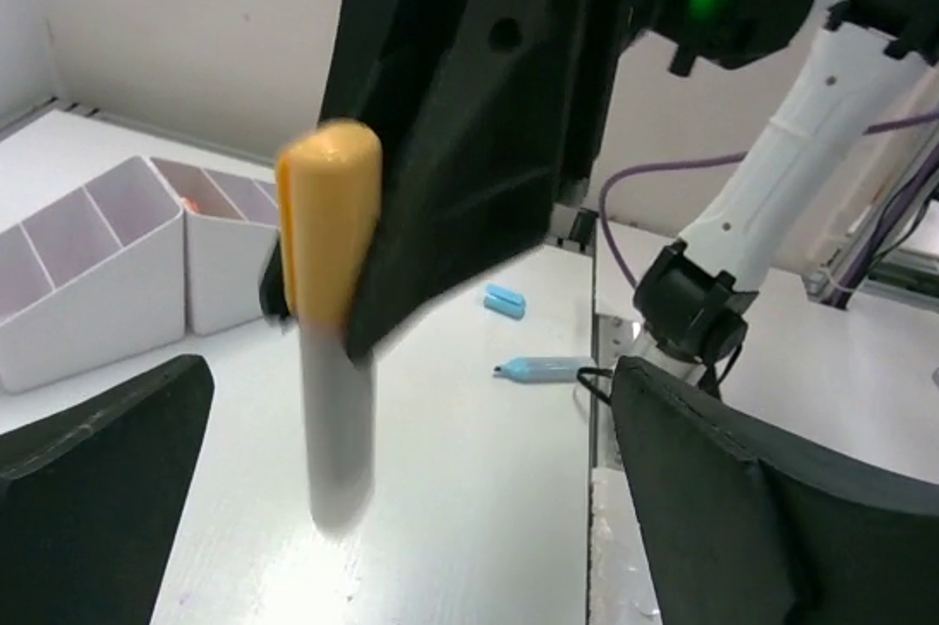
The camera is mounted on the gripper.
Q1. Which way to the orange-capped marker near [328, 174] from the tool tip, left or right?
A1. left

